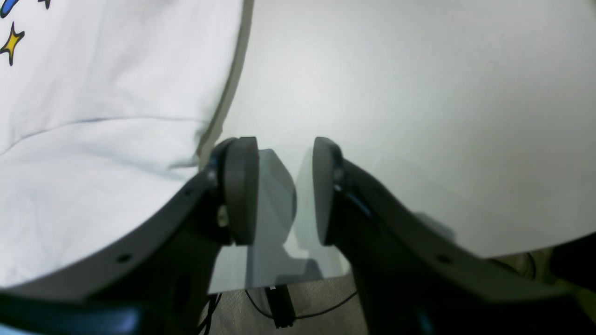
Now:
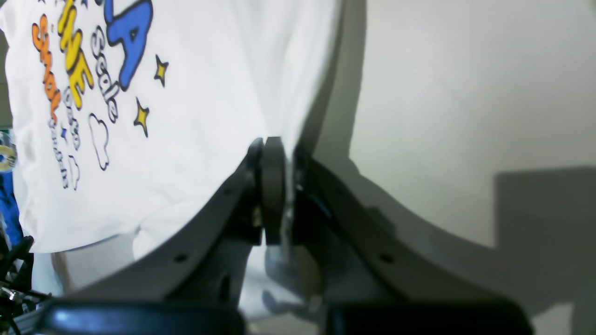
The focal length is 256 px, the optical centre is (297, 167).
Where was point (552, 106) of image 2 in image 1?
[412, 69]
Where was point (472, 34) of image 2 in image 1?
[370, 15]
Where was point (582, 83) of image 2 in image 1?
[427, 57]
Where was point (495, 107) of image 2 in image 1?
[381, 67]
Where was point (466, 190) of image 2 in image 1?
[361, 127]
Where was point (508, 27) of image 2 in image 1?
[391, 14]
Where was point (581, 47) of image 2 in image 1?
[428, 34]
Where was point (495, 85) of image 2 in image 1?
[382, 52]
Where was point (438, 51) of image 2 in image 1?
[348, 22]
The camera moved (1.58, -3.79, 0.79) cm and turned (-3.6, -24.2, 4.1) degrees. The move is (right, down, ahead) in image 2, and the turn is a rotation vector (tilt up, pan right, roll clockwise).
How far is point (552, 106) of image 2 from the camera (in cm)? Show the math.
In image 1: (412, 69)
Lens distortion: small
With the camera's turn undone = (412, 69) rotated by (3.6, 24.2, -4.1) degrees = (581, -7)
Parallax in y = -7 − 106 = -113 px
Pixels from centre = -7 − 167 = -174 px
Depth = (focal length × move down − pixels from centre × move ahead) / parallax = (256 × (-3.79) − (-174) × 0.79) / (-113) = (-970.24 − (-137.46)) / (-113) = -832.78 / (-113) = 7.4 cm
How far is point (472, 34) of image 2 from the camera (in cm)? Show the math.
In image 1: (370, 15)
Lens distortion: small
With the camera's turn undone = (370, 15) rotated by (3.6, 24.2, -4.1) degrees = (504, -61)
Parallax in y = -61 − 34 = -95 px
Pixels from centre = -61 − 167 = -228 px
Depth = (focal length × move down − pixels from centre × move ahead) / parallax = (256 × (-3.79) − (-228) × 0.79) / (-95) = (-970.24 − (-180.12)) / (-95) = -790.12 / (-95) = 8.3 cm
